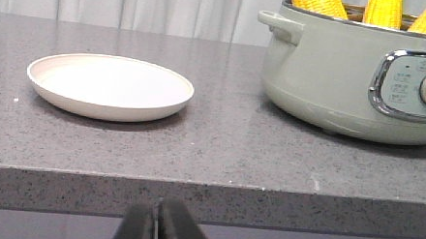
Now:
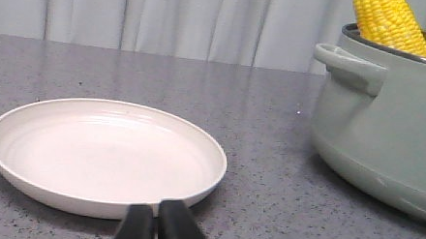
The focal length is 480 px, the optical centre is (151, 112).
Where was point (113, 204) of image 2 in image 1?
[114, 107]
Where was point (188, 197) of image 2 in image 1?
[164, 107]
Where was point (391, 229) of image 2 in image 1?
[307, 136]
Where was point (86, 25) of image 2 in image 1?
[92, 8]
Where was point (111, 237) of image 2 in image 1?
[112, 130]
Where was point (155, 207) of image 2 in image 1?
[142, 112]
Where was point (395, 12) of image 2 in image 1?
out of view
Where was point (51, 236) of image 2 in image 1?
[74, 128]
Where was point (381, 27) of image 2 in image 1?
out of view
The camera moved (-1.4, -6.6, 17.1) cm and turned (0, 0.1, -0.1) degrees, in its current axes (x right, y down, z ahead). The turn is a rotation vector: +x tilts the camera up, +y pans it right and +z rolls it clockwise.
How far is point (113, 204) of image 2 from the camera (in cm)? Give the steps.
Match in image 1: (114, 107)
Lens distortion: small
Corrected for the turn = (114, 107) rotated by (0, -0.1, 0.1) degrees = (113, 107)
Shift in y = 107 - 204 = -97 px
Pixels from centre = 107 - 112 = -5 px
Depth = (focal length × move down - pixels from centre × move ahead) / shift = (480 × (-6.6) - (-5) × 17.1) / (-97) = (-3168 - (-85.5)) / (-97) = -3082.5 / (-97) = 31.8 cm
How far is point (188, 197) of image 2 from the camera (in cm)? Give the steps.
Match in image 1: (164, 107)
Lens distortion: small
Corrected for the turn = (164, 107) rotated by (0, -0.1, 0.1) degrees = (163, 107)
Shift in y = 107 - 197 = -90 px
Pixels from centre = 107 - 112 = -5 px
Depth = (focal length × move down - pixels from centre × move ahead) / shift = (480 × (-6.6) - (-5) × 17.1) / (-90) = (-3168 - (-85.5)) / (-90) = -3082.5 / (-90) = 34.2 cm
